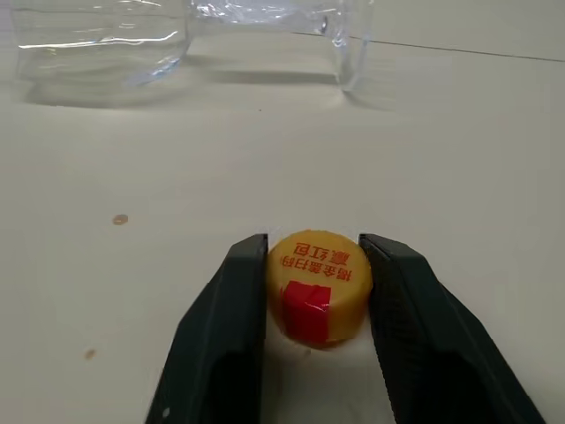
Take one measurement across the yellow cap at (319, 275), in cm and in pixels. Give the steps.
True span ~ 2.9 cm
Edges: (319, 230), (319, 346)
Span in the image = 346 - 230 = 116 px
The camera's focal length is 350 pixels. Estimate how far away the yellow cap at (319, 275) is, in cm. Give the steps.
Distance from the camera = focal length * true span / span in the image = 350 * 2.9 / 116 = 8.8 cm
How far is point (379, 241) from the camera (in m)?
0.09
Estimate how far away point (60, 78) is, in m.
0.17
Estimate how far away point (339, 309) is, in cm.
8.0
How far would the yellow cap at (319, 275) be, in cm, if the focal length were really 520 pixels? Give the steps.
Distance from the camera = focal length * true span / span in the image = 520 * 2.9 / 116 = 13.0 cm
